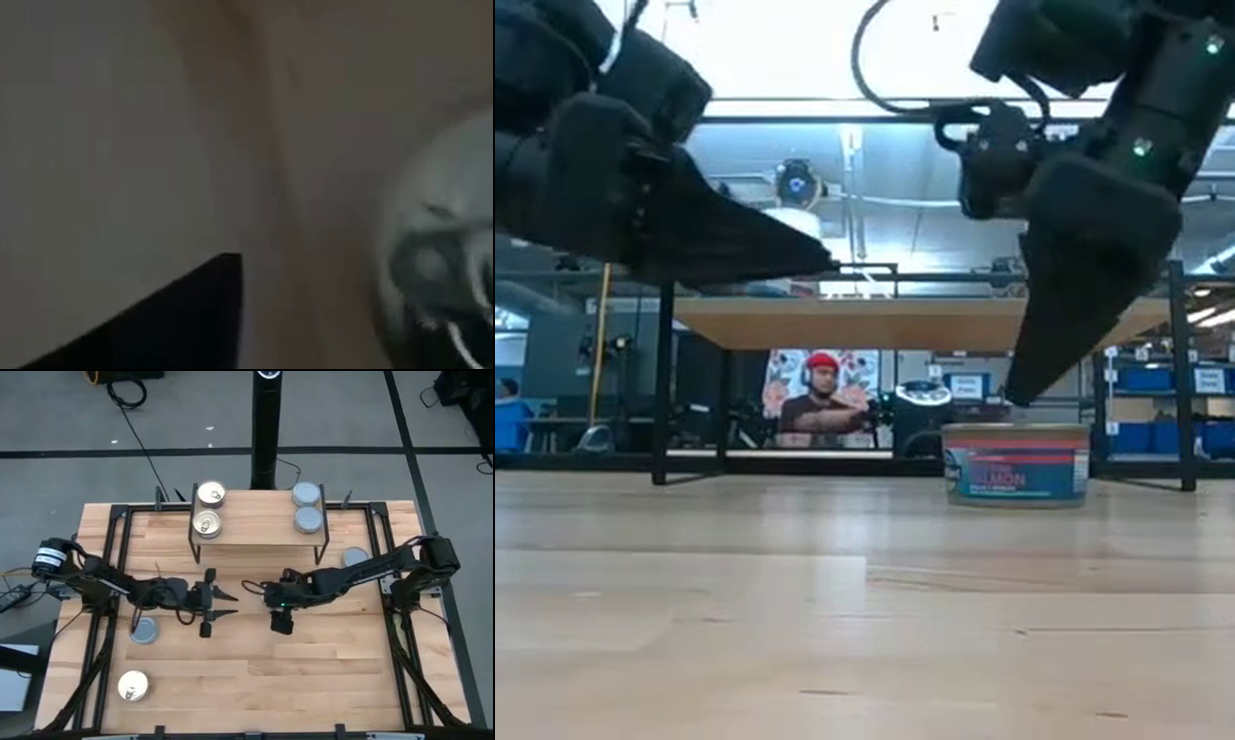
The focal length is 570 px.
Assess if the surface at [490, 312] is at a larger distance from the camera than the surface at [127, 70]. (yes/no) no
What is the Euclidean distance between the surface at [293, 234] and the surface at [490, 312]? It's about 6.0cm.
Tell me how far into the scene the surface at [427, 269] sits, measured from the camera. The depth is 15.8cm.
